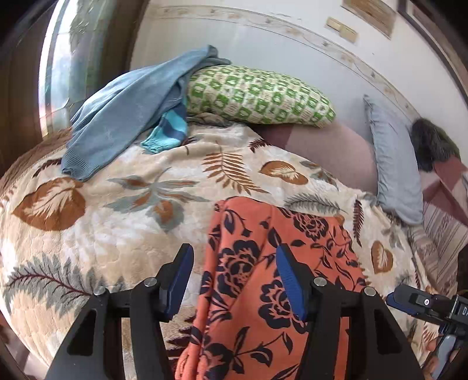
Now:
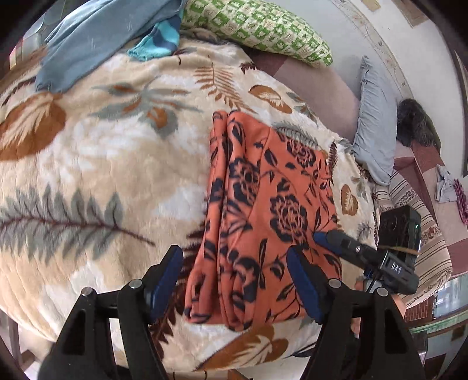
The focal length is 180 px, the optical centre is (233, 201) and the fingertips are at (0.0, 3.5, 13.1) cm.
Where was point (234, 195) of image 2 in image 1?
[217, 287]
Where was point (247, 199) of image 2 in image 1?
[231, 290]
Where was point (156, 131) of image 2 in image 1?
[161, 225]
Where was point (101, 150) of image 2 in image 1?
[112, 239]
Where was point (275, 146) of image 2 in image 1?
[279, 225]
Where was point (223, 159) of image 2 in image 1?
[210, 252]
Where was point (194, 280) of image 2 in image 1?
[184, 359]
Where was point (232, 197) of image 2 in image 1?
[216, 289]
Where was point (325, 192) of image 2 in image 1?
[344, 259]
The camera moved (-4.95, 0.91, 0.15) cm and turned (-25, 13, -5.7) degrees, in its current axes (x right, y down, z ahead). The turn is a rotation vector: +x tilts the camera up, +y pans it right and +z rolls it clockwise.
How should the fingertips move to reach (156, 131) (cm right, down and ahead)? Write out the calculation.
Match in image 1: (161, 225)
Lens distortion: large, but it has little effect on this depth
With the camera's turn undone = (161, 225) rotated by (25, -13, 5.7) degrees = (104, 131)
Parallax in x = 104 - 156 = -52 px
Pixels from centre = 104 - 233 = -129 px
Depth = (focal length * move right - pixels from centre * move ahead) / parallax = (180 * (-4.95) - (-129) * 0.15) / (-52) = (-891 - (-19.35)) / (-52) = -871.65 / (-52) = 16.8 cm
Right of the camera ≈ -8.1 cm
Down from the camera ≈ -7.4 cm
Offset = (right, down, depth) - fingertips = (-8.1, -7.4, 16.8) - (0.0, 3.5, 13.1) = (-8.1, -10.9, 3.7) cm
Is that point where the fingertips would close? no
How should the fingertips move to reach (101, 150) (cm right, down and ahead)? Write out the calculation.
Match in image 1: (112, 239)
Lens distortion: large, but it has little effect on this depth
With the camera's turn undone = (112, 239) rotated by (25, -13, 5.7) degrees = (37, 141)
Parallax in x = 37 - 101 = -64 px
Pixels from centre = 37 - 233 = -196 px
Depth = (focal length * move right - pixels from centre * move ahead) / parallax = (180 * (-4.95) - (-196) * 0.15) / (-64) = (-891 - (-29.4)) / (-64) = -861.6 / (-64) = 13.5 cm
Right of the camera ≈ -12.9 cm
Down from the camera ≈ -4.9 cm
Offset = (right, down, depth) - fingertips = (-12.9, -4.9, 13.5) - (0.0, 3.5, 13.1) = (-12.9, -8.4, 0.4) cm
Is that point where the fingertips would close? no
